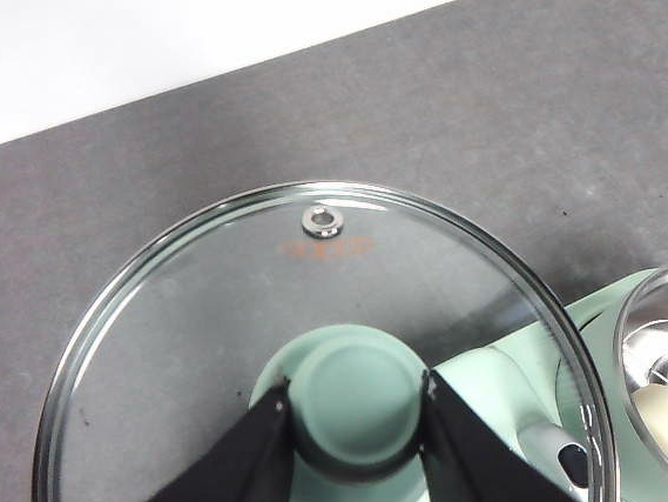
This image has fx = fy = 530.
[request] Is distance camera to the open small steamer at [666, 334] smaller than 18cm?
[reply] no
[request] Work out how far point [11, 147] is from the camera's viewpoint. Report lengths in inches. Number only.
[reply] 20.5
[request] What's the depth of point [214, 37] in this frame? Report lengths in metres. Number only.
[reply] 0.515
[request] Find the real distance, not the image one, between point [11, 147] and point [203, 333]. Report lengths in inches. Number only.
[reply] 11.8
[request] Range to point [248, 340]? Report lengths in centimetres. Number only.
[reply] 36.5
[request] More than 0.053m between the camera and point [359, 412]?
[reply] yes
